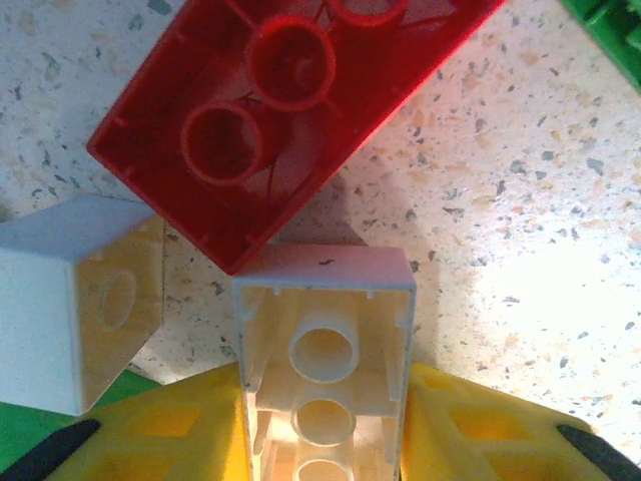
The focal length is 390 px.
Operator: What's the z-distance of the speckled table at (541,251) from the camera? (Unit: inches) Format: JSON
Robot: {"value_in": 3.3}
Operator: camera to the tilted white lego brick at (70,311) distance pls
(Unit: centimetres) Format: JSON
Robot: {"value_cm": 6.2}
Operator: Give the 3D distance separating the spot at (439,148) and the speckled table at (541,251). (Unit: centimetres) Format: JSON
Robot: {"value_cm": 3.2}
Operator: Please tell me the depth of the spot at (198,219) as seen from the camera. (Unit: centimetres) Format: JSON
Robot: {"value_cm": 6.8}
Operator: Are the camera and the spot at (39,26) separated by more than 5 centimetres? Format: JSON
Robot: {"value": true}
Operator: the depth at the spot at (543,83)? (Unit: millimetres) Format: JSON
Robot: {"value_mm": 73}
